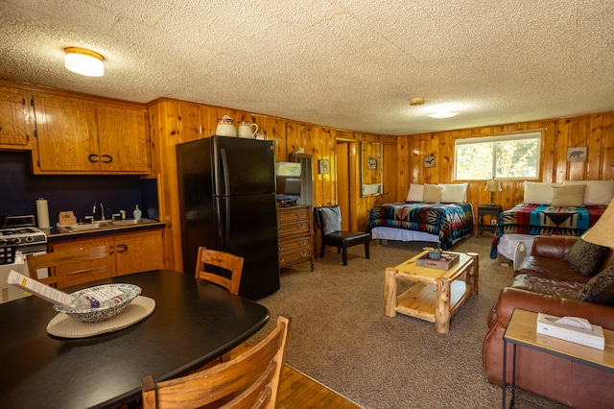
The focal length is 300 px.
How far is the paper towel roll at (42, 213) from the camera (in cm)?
293.9
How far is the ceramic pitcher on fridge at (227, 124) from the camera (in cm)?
300.0
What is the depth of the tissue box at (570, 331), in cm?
132.6
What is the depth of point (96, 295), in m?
1.10
